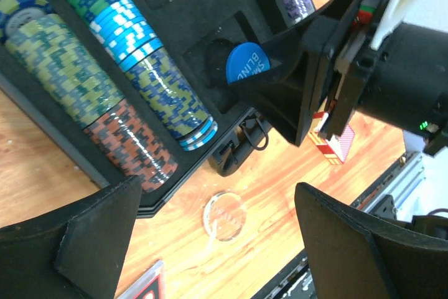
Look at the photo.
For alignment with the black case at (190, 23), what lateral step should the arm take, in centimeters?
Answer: With respect to the gripper tips, the lateral displacement of the black case at (190, 23) is 2.7 centimeters left.
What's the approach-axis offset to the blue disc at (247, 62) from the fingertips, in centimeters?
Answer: For the fingertips to be even with the blue disc at (247, 62), the arm must advance 13.7 centimeters.
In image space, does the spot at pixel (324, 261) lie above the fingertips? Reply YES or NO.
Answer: NO.
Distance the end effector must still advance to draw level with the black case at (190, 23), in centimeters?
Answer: The forward offset of the black case at (190, 23) from the gripper's fingertips along the gripper's axis is 15.8 centimeters.
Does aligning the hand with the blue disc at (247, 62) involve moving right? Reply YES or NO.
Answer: YES
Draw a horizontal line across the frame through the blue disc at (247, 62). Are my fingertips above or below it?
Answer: The fingertips appear below the blue disc at (247, 62) in the frame.
